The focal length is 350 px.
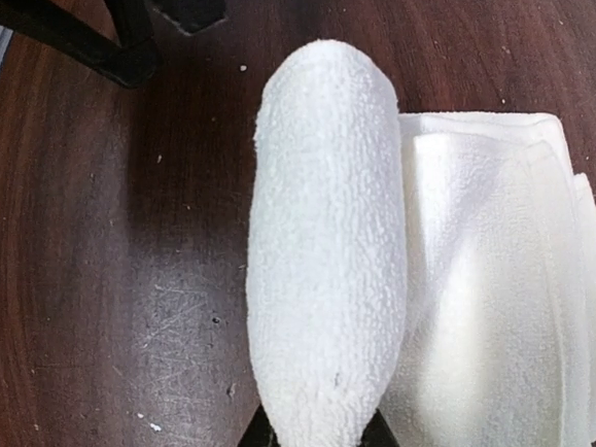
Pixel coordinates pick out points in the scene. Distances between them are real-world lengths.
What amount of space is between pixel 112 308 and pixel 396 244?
0.105m

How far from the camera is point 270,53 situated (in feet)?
0.423

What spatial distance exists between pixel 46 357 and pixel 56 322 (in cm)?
1.8

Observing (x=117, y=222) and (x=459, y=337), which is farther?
(x=117, y=222)

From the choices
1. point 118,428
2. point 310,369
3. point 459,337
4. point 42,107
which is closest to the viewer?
point 310,369

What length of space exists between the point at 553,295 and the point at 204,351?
0.375 ft

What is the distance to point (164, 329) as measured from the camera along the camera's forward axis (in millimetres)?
114

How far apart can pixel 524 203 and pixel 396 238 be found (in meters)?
0.053

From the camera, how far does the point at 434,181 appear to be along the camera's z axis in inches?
3.61

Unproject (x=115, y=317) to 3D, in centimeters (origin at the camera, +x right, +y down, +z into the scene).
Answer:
(-6.8, 3.5, 11.6)

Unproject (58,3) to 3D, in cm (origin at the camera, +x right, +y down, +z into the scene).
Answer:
(-15.4, -13.7, 15.4)

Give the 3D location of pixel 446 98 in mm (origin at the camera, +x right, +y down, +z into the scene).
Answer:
(56, -48, 119)

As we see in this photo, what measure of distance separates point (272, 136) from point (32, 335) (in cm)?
13.8

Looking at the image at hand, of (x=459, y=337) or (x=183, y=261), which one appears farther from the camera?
(x=183, y=261)

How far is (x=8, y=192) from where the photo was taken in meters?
0.131

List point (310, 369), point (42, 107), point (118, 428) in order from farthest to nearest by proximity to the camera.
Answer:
point (42, 107)
point (118, 428)
point (310, 369)

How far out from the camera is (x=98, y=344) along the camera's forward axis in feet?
0.377

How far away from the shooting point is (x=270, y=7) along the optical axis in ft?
0.438

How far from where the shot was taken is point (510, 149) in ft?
0.307

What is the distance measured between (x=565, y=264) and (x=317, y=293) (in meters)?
0.082

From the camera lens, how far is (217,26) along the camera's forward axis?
0.439 feet

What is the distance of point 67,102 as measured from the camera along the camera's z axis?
0.136 meters
